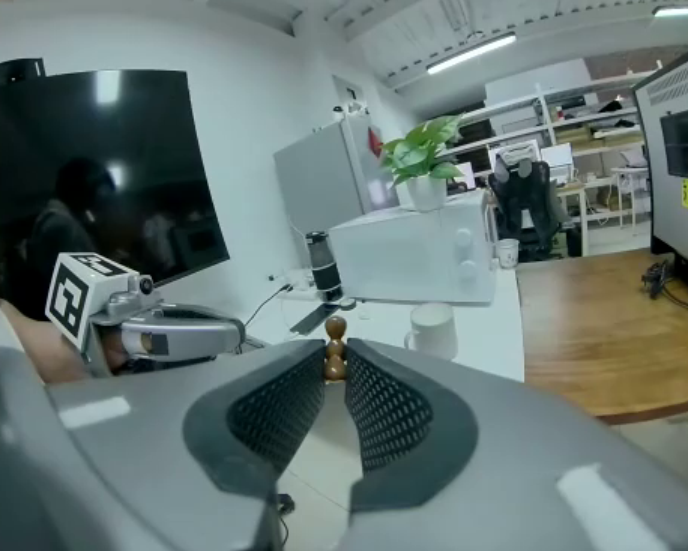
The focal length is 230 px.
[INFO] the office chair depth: 1.5 metres
